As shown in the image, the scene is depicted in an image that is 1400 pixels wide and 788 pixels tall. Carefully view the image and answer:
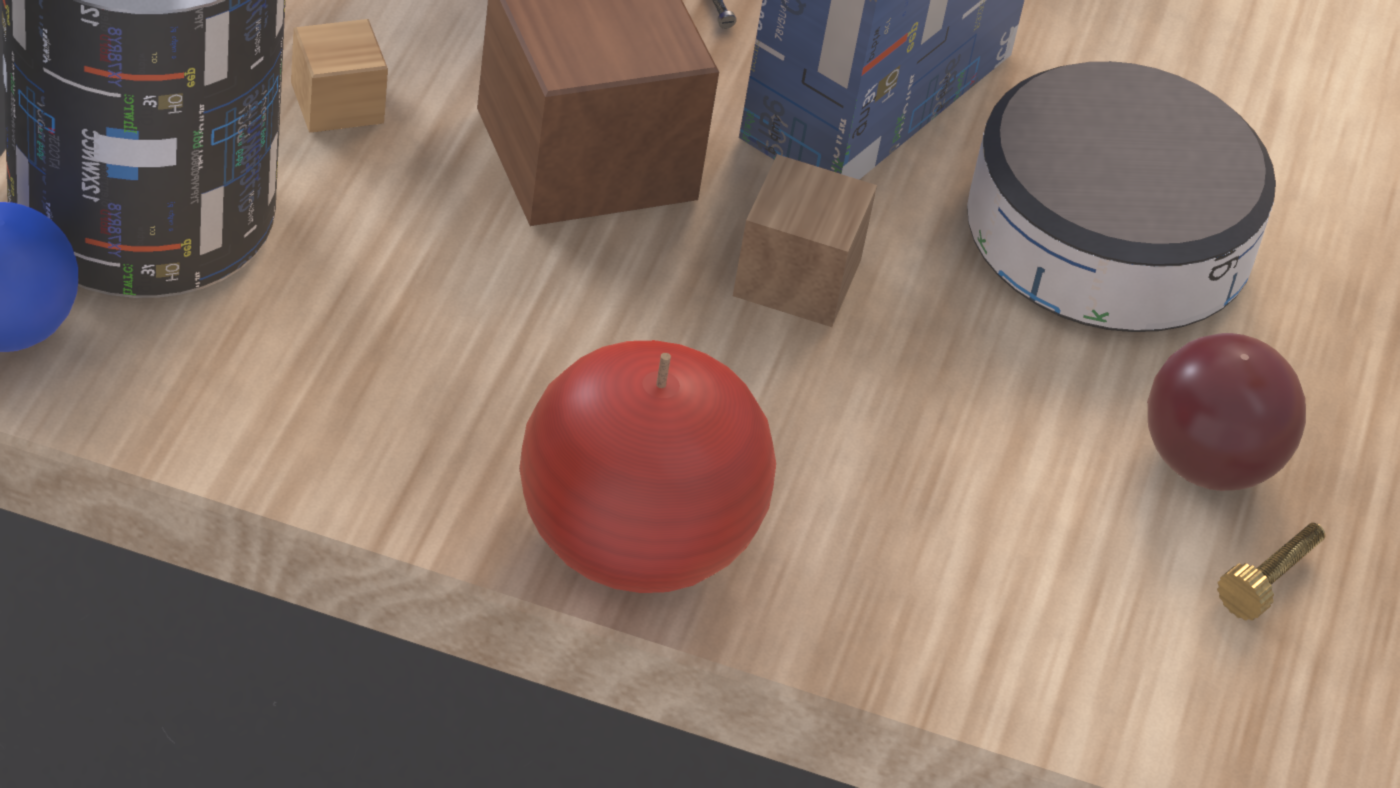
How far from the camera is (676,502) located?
86.6cm

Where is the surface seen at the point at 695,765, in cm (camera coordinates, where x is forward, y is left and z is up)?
(183.7, 0.2, -19.5)

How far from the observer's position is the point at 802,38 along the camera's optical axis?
3.256 feet

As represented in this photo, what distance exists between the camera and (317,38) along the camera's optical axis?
1.007 meters

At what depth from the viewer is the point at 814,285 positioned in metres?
0.974

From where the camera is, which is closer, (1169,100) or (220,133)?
(220,133)

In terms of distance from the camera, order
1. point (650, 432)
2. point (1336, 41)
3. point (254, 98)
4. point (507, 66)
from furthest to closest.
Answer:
1. point (1336, 41)
2. point (507, 66)
3. point (254, 98)
4. point (650, 432)

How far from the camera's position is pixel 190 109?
0.908 m

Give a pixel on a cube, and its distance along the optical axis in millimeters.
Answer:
(596, 104), 969 millimeters

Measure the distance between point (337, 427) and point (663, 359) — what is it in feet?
0.367

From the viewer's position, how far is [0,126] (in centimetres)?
211.1

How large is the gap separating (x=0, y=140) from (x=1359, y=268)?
1.244m

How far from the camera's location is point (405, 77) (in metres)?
1.034

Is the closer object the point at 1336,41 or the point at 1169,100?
the point at 1169,100

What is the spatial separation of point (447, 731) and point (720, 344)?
0.892 meters

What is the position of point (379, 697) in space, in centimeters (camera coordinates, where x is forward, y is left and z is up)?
(184.3, 16.9, -16.0)

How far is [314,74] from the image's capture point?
99.7 cm

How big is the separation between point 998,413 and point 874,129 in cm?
10.0
